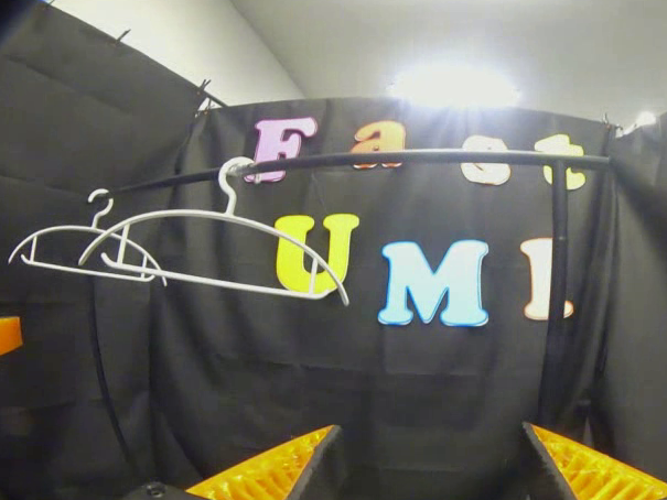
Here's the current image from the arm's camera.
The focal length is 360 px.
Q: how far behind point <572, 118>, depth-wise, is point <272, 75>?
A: approx. 174 cm
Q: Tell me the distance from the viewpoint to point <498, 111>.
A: approx. 125 cm
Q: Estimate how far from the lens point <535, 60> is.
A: approx. 218 cm
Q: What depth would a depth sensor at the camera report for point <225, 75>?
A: approx. 239 cm
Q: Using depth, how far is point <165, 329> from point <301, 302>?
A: approx. 59 cm
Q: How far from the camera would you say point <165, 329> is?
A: approx. 126 cm
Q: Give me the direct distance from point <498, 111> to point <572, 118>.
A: approx. 33 cm
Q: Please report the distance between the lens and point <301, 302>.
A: approx. 118 cm
